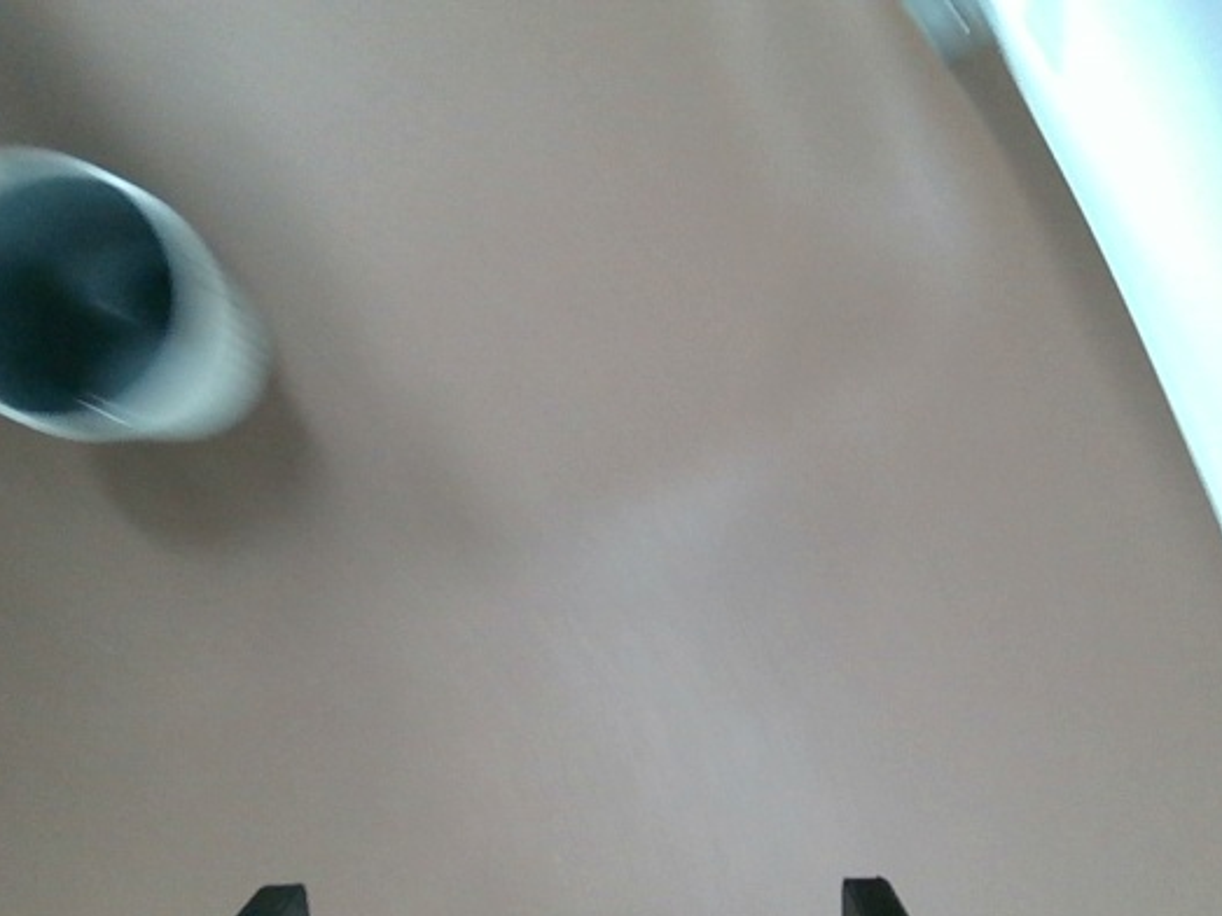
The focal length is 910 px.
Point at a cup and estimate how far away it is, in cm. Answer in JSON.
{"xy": [110, 321], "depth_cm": 36.0}
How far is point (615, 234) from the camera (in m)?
0.41
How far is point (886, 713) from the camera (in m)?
0.46
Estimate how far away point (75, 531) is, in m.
0.37
